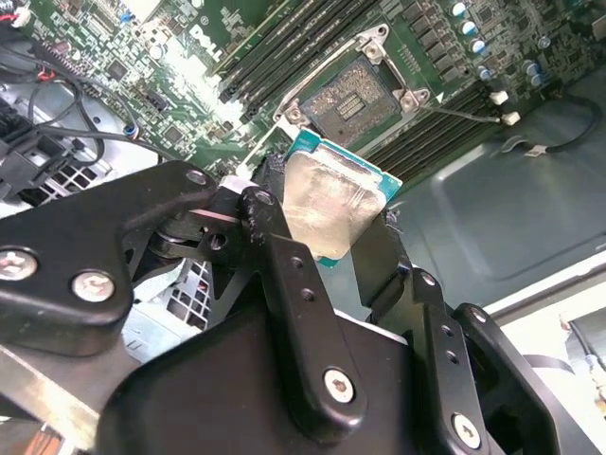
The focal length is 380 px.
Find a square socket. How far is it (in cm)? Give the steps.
Position in the image: (359, 100)
Edges: (331, 79), (369, 130)
Size in pixels = √((369 − 331)² + (130 − 79)²) = 64 px
Actual size ≈ 4.8 cm
Depth = focal length × actual size ÷ size in pixels = 380 × 4.8 ÷ 64 = 28.5 cm
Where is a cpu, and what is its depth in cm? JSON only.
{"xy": [331, 201], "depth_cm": 14.6}
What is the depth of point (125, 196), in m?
0.083
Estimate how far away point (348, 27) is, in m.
0.249
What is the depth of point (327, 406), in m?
0.058
